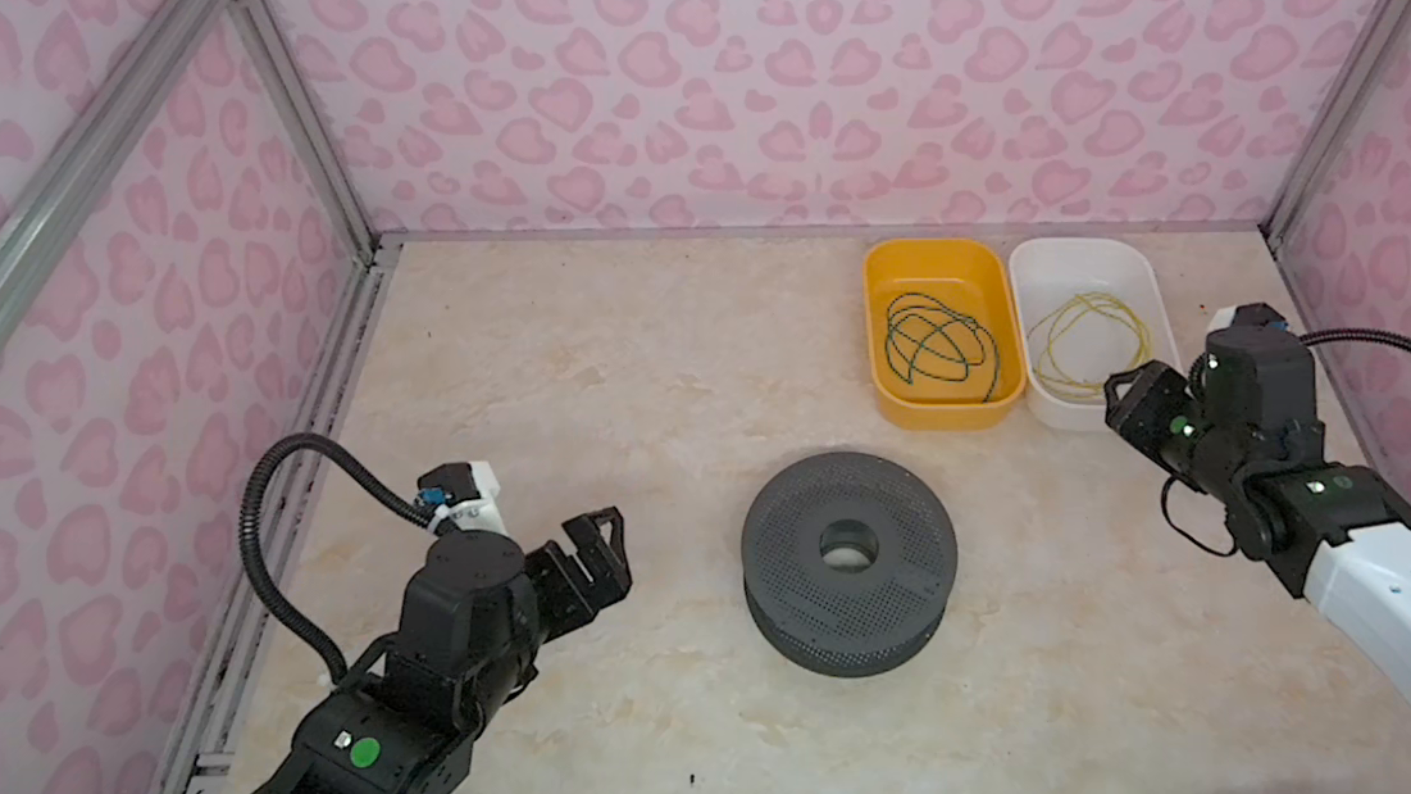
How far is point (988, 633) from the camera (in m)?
0.90
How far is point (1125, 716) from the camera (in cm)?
85.6
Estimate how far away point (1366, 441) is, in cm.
108.1
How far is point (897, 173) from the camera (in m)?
1.21
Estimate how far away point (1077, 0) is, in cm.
102.3
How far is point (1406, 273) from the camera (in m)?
1.04
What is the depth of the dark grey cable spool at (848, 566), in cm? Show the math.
Opposite edges: (737, 566), (960, 566)
Physical size ≈ 20.3 cm
Size in pixels = 960 - 737 = 223 px
Focal length ≈ 960 px
Distance = focal length × physical size / size in pixels = 960 × 20.3 / 223 = 87.4 cm
